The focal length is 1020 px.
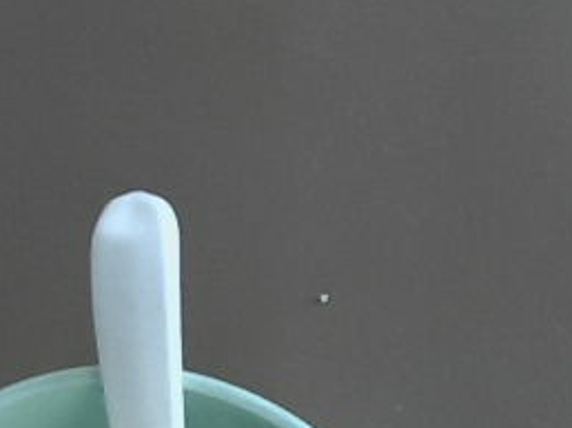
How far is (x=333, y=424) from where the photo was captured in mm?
254

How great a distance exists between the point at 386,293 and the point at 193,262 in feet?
0.161

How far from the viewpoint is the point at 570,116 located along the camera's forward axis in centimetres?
25.8

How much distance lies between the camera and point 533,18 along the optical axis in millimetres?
262

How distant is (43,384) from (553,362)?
122mm

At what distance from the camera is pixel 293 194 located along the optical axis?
262 millimetres

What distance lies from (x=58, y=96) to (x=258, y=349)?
0.283ft

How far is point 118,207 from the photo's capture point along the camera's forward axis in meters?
0.264

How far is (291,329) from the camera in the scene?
258 mm

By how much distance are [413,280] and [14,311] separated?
0.104m

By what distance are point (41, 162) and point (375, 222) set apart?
0.294 ft

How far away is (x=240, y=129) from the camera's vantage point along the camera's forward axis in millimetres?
266

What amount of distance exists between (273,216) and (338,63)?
0.042 metres

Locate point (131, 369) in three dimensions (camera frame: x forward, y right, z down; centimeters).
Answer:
(20.4, -3.1, 3.1)

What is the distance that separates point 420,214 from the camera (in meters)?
0.259

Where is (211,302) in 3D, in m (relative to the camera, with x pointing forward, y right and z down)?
(0.260, -0.019, 0.023)

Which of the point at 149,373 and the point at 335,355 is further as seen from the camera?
the point at 335,355

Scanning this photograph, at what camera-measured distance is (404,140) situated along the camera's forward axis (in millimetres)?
262

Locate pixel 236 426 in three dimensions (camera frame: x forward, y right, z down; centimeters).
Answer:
(20.6, -1.0, 4.3)
